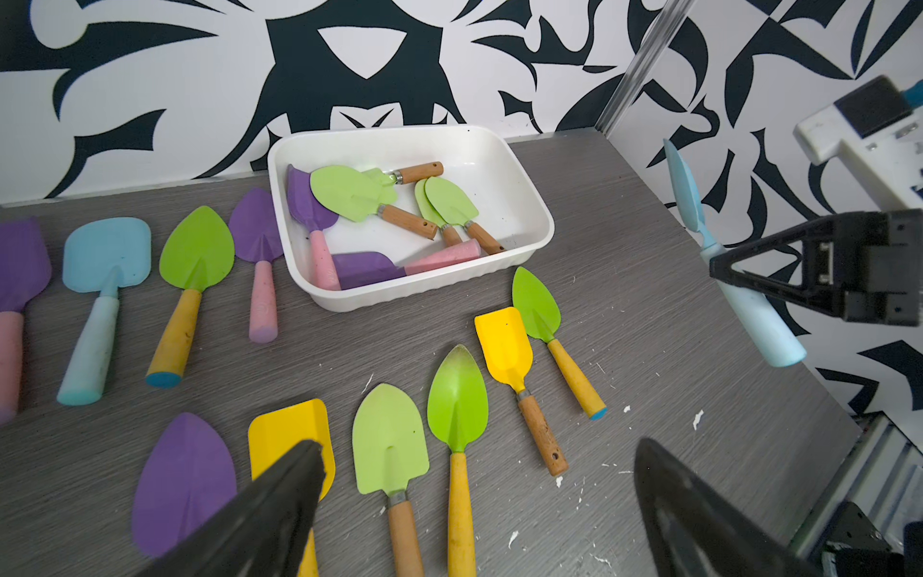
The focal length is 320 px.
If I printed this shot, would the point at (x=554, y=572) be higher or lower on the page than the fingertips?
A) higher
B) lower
B
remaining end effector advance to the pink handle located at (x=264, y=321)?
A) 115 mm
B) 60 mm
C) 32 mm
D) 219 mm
D
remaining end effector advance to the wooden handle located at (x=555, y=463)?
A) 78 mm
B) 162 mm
B
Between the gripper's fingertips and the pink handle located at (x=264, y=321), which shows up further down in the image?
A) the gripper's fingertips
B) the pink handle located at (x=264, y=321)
A
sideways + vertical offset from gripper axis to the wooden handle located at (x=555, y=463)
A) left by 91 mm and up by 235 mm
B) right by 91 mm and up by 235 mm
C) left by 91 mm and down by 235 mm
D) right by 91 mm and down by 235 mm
D
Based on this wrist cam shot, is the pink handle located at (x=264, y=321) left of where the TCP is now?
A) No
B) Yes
B
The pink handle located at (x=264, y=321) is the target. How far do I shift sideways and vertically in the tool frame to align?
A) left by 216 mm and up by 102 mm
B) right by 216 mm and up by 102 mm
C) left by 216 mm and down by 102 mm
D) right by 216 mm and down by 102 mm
C
